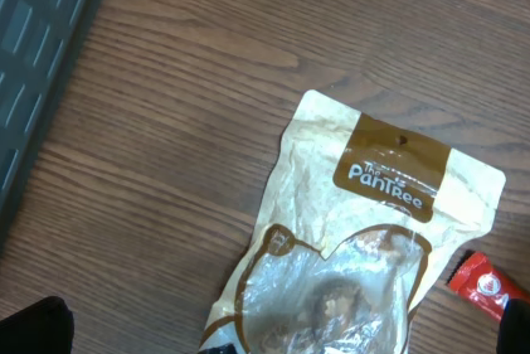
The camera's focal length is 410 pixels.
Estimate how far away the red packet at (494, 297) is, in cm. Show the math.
Physical size: about 2.9 cm
Edge pixels: (484, 310), (510, 279)
Size in the image = sqrt((510 - 484)^2 + (310 - 279)^2) = 40 px
Distance = focal length * physical size / size in the image = 410 * 2.9 / 40 = 29.7 cm
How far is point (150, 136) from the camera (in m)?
0.295
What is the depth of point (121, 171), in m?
0.292
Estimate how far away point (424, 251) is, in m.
0.273
